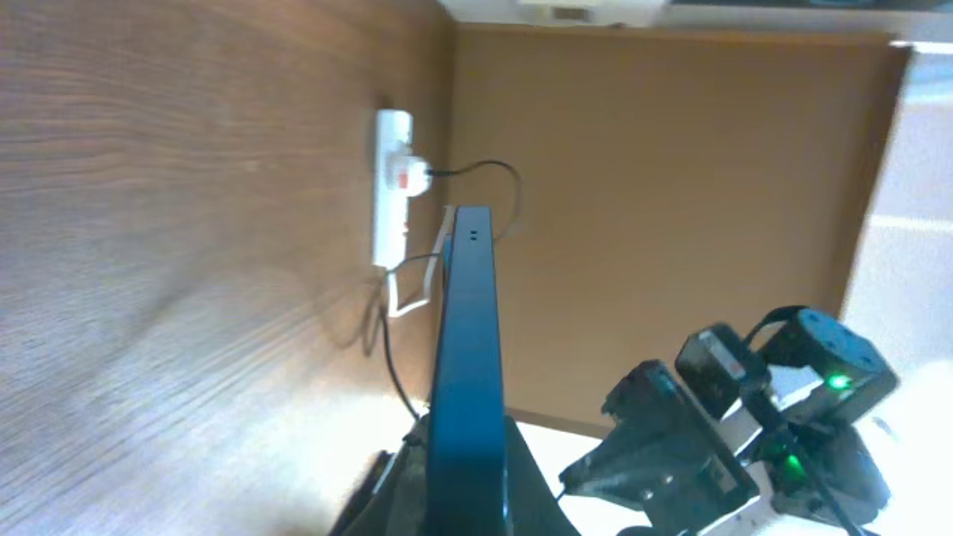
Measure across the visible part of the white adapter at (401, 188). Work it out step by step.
Physical size ≈ 20.6 cm
Endpoints: (400, 263), (404, 111)
Size in the image = √((404 − 400)² + (263 − 111)²) = 152 px
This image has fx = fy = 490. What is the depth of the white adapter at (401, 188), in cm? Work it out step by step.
Distance from the camera = focal length × physical size / size in the image = 490 × 20.6 / 152 = 66.4 cm
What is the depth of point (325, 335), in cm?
53.5
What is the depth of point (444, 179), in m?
0.98
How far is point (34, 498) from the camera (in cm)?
23.7
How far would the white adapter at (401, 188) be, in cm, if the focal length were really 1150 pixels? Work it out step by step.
Distance from the camera = focal length × physical size / size in the image = 1150 × 20.6 / 152 = 155.9 cm
